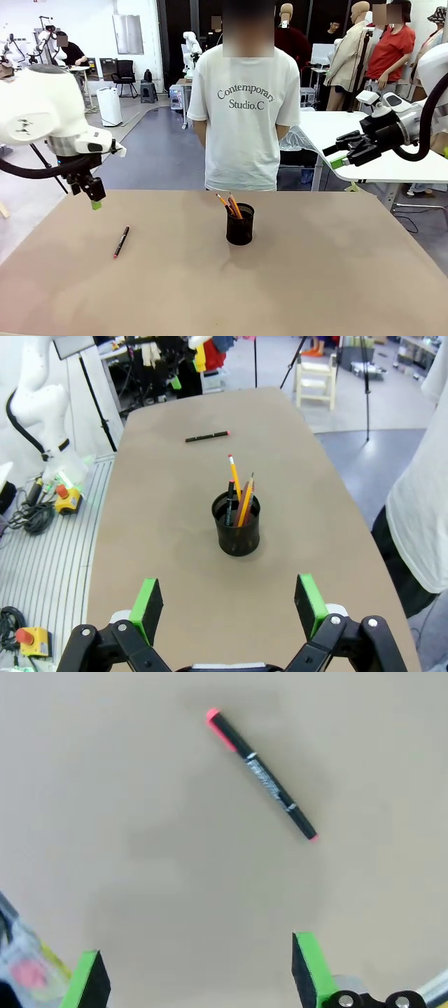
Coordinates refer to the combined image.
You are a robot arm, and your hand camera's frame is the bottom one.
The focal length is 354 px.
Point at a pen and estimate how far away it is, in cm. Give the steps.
Position in the image: (262, 774)
Edge pixels: (208, 711), (316, 837)
Apparent span = sqrt((316 - 208)^2 + (837 - 711)^2) = 166 px
Real span ≈ 13.4 cm
Depth = focal length * real span / apparent span = 354 * 13.4 / 166 = 28.6 cm
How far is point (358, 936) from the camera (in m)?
0.309
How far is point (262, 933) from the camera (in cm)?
32.5
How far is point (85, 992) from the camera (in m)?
0.119
